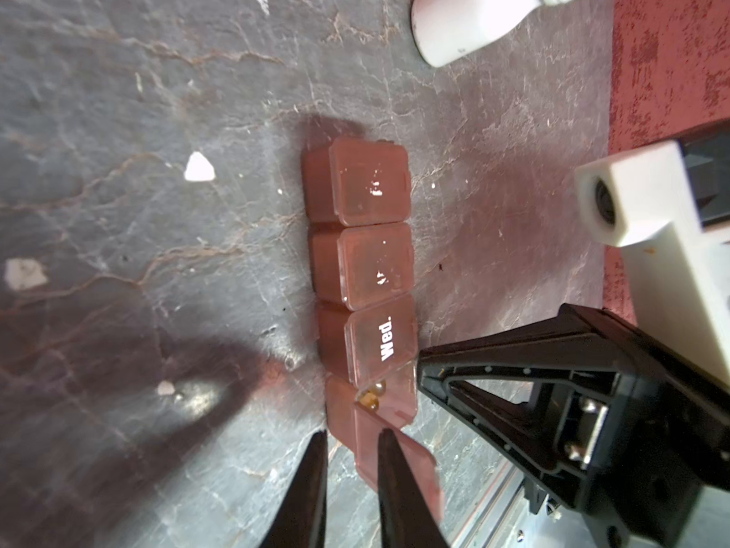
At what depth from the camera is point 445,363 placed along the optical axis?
0.147 meters

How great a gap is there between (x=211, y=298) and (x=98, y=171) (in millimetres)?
43

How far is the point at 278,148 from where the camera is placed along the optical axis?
0.112m

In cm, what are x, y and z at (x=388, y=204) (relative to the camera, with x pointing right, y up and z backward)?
(0.9, 2.5, -12.0)

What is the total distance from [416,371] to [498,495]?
20.4 cm

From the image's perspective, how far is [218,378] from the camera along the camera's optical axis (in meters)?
0.102

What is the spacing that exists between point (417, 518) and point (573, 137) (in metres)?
0.425

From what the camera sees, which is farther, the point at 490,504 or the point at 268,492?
the point at 490,504

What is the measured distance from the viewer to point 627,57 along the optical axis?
500 mm

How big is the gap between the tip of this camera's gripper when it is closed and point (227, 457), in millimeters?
46

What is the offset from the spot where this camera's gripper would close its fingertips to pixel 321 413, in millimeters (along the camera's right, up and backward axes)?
(-14, -6, -39)

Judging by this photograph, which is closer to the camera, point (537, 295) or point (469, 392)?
point (469, 392)

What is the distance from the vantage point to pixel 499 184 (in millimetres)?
239

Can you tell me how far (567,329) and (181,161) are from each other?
0.554 feet

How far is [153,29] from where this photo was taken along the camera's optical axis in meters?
0.083

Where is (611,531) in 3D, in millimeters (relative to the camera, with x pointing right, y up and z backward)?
(92, -90, -119)

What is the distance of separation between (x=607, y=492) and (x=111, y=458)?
0.561 ft

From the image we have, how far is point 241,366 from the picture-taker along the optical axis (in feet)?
0.352

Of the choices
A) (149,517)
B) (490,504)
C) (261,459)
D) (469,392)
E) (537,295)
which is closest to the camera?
(149,517)

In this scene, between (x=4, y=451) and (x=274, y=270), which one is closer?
(x=4, y=451)

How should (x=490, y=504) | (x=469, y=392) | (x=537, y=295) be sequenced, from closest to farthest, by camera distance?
(x=469, y=392) < (x=490, y=504) < (x=537, y=295)

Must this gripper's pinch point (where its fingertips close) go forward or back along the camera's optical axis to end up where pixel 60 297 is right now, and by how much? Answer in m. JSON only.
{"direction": "back", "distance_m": 0.020}

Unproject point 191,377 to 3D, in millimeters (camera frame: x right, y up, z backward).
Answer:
(-55, -31, -96)

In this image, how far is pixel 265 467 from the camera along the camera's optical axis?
0.381 feet

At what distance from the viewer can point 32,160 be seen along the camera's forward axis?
69 millimetres

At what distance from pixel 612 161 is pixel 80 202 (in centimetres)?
16.4

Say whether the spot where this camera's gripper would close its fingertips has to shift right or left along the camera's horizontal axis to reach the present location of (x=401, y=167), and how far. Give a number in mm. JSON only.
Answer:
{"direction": "right", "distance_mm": 19}
